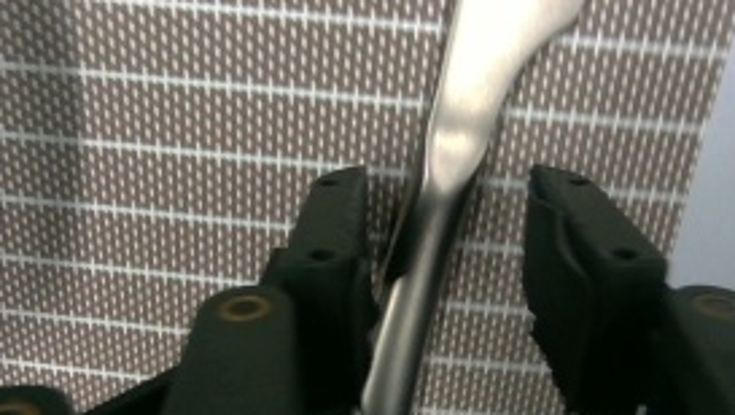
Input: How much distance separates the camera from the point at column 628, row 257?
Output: around 0.073 m
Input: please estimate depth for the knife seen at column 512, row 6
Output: around 0.096 m
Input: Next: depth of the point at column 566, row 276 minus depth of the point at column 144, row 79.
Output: around -0.031 m
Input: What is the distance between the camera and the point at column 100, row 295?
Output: around 0.125 m
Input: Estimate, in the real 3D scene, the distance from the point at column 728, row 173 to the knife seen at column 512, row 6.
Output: around 0.050 m
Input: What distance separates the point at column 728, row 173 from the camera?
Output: around 0.102 m
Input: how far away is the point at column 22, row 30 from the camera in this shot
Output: around 0.108 m
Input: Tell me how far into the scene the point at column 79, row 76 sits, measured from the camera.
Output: around 0.110 m
